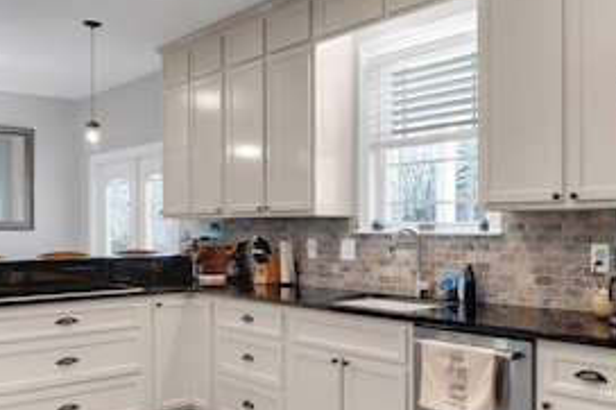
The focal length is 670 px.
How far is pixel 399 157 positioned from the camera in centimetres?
392

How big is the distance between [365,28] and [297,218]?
144 centimetres

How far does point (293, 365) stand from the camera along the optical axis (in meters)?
3.55

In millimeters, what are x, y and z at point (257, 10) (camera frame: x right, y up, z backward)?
(-308, 1256, -4422)

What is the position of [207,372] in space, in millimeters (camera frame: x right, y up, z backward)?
(-623, -1071, -4294)

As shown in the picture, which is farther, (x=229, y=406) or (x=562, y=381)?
(x=229, y=406)

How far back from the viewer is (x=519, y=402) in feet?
7.99

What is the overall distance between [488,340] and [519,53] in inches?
48.7

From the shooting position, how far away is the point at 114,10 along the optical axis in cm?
468

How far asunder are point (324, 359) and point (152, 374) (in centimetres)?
144

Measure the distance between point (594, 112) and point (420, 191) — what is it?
53.5 inches

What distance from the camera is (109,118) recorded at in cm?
727

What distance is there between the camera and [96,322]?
409 centimetres

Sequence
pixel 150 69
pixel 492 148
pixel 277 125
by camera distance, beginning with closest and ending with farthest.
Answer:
pixel 492 148, pixel 277 125, pixel 150 69

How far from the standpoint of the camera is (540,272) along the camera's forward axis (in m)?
3.04

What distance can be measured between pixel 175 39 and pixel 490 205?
325 cm

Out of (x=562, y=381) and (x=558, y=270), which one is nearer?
(x=562, y=381)

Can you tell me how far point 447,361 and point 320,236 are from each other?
6.09 ft

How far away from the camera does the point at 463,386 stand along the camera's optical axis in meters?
2.59

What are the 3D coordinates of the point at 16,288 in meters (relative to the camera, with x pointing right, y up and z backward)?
(-1.68, -0.50, -4.10)

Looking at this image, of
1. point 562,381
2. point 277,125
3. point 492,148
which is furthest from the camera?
point 277,125

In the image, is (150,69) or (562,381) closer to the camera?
(562,381)

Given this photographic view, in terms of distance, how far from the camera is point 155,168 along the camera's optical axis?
6.66 metres
